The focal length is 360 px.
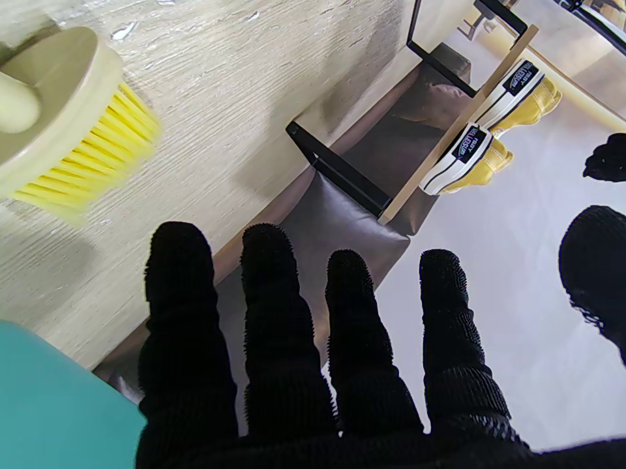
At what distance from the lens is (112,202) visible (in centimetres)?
27.2

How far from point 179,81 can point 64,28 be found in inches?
3.19

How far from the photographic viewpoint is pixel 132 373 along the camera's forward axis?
18.83 inches

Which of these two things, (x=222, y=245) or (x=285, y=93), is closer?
(x=285, y=93)

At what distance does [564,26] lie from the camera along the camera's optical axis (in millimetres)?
934

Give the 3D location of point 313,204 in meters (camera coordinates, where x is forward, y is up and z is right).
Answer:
(0.607, 0.050, 0.004)

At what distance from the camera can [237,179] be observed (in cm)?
42.4

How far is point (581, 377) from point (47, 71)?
73.8cm

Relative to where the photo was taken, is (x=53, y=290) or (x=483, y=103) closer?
(x=53, y=290)

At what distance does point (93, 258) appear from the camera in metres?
0.299

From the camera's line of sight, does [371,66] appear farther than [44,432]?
Yes

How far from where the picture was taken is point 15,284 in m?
0.249

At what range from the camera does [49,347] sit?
25.3 centimetres

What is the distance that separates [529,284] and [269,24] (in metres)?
0.585

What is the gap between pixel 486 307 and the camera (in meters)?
0.570

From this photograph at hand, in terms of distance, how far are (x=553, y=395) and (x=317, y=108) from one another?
0.568m

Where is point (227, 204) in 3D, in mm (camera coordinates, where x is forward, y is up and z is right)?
(445, 37, -101)

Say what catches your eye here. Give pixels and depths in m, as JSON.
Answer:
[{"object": "wooden brush", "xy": [32, 124], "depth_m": 0.151}, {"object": "teal plastic tub", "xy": [19, 391], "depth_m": 0.209}]
